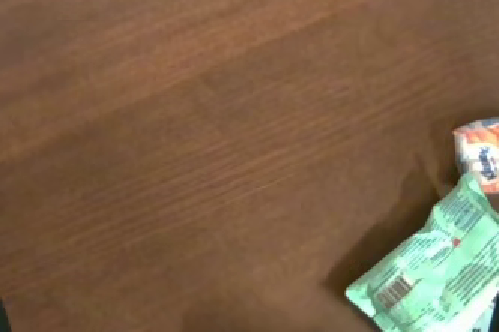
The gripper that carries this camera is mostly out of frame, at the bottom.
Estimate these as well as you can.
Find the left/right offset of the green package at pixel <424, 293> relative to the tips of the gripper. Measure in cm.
Best guess: 11.9 centimetres right.

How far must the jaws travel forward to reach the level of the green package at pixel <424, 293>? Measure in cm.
Estimated 19.0 centimetres.

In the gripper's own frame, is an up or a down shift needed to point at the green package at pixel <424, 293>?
Go down.

